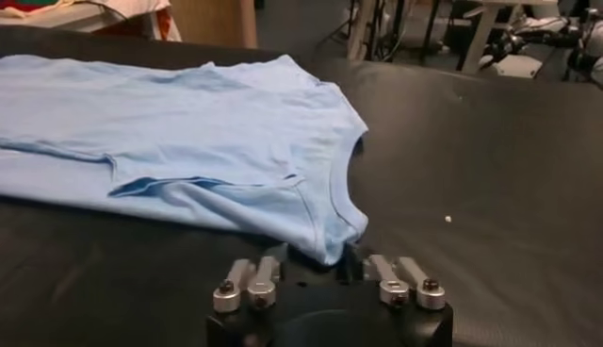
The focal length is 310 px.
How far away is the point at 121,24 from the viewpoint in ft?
3.48

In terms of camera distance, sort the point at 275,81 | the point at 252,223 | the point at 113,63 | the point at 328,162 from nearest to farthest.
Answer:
1. the point at 252,223
2. the point at 328,162
3. the point at 275,81
4. the point at 113,63

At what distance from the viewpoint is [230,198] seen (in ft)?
0.86

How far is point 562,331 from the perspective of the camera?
0.646 feet

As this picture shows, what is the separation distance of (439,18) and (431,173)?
13.227 ft

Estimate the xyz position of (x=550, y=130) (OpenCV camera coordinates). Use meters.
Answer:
(0.324, -0.062, 0.401)

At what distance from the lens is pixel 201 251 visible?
238 mm

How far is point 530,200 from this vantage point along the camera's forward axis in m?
0.29

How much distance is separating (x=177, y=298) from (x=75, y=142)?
229mm

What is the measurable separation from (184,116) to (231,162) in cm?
12.1

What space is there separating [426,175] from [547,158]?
6.20 inches

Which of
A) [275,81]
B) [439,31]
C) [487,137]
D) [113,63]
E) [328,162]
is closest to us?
[328,162]

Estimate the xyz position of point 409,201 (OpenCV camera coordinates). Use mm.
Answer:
(99, 21, 289)

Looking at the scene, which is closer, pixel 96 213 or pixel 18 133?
pixel 96 213

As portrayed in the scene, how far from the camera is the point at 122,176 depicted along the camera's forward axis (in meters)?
0.29

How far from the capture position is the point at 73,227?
9.94 inches

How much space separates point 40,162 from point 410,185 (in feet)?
1.20

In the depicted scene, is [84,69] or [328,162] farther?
[84,69]

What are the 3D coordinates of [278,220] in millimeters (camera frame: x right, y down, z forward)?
(-21, 35, 262)

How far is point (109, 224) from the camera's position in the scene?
25.6 cm

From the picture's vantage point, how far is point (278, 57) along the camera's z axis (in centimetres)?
57.5

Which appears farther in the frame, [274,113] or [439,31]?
[439,31]

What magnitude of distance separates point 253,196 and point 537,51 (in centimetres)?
329.8
